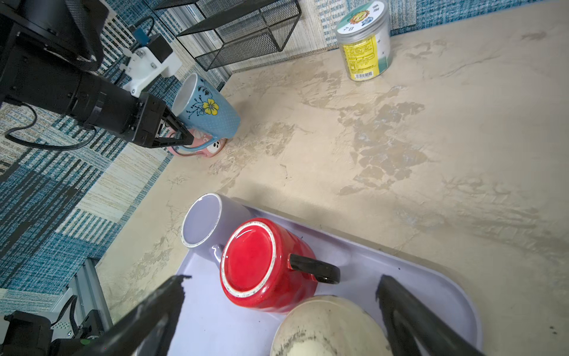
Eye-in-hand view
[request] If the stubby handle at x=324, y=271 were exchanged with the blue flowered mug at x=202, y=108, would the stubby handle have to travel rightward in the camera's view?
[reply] no
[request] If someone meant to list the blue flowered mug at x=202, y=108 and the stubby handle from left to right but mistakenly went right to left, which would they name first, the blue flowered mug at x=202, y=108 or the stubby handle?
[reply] the stubby handle
